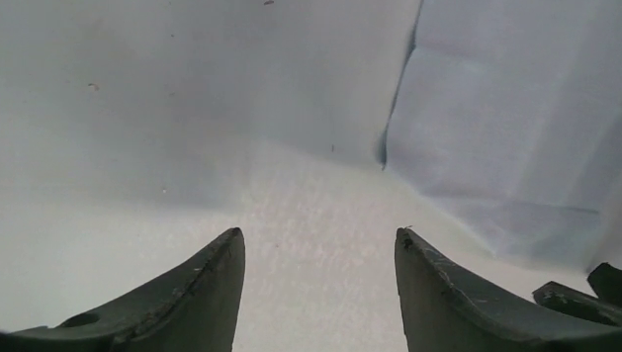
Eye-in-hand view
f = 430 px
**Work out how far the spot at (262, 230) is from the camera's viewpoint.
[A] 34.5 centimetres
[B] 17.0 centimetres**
B

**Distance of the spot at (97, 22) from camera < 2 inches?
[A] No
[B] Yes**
A

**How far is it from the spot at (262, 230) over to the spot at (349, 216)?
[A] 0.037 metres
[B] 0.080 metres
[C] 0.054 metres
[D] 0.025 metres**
A

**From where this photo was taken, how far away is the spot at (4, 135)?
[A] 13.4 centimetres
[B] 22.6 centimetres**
A

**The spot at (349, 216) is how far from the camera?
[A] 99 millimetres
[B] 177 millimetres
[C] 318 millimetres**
B

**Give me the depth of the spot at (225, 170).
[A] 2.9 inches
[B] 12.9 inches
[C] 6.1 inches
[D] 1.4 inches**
C

